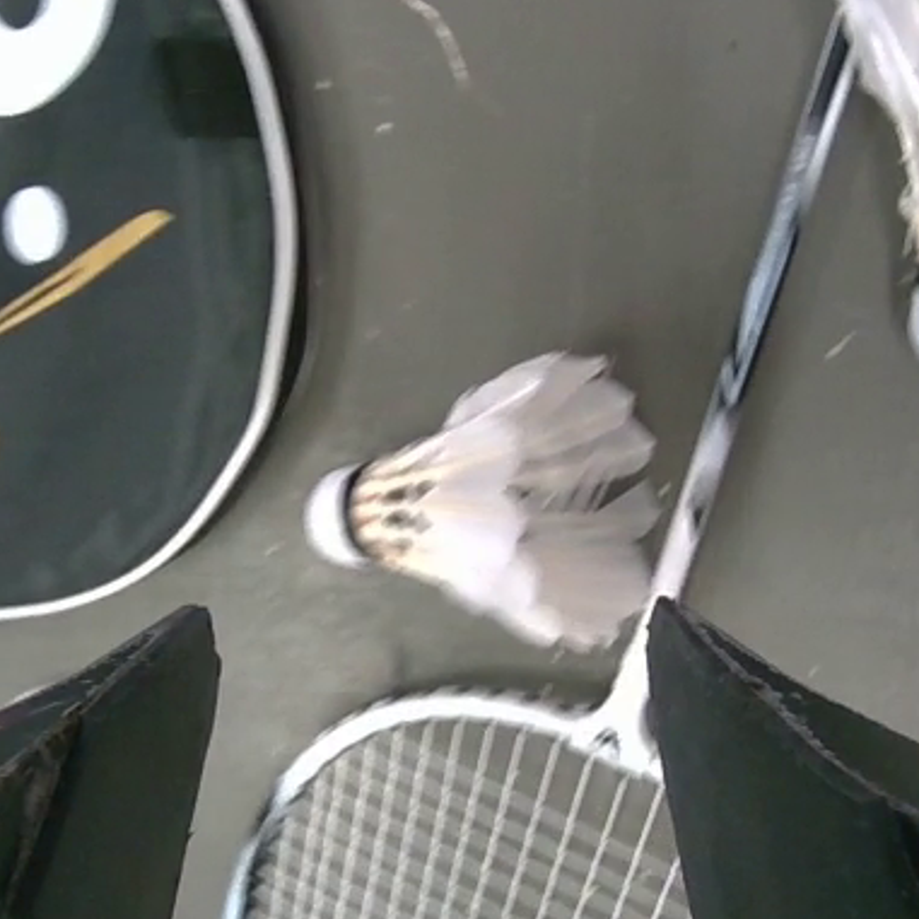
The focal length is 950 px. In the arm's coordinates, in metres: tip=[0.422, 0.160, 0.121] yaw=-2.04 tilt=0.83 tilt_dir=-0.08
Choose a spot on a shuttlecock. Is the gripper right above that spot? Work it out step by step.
Shuttlecock: pixel (454, 507)
Going straight down, the gripper lands at: (536, 564)
Offset right in the image ≈ -0.020 m
Offset up in the image ≈ 0.011 m
Image right, in the arm's axes = (cos(yaw), sin(yaw)) = (cos(-2.04), sin(-2.04)) = (-0.452, -0.892)
Image up, in the arm's axes = (-sin(yaw), cos(yaw)) = (0.892, -0.452)
Move = offset right × image right + offset up × image up = -0.020 × (-0.452, -0.892) + 0.011 × (0.892, -0.452) = (0.019, 0.013) m
Target = tip + move = (0.422, 0.160) + (0.019, 0.013) = (0.441, 0.173) m
Length of the move = √(0.019² + 0.013²) = 0.023 m
Lined up (within 0.02 m)? 0.023 ≥ 0.02, so no
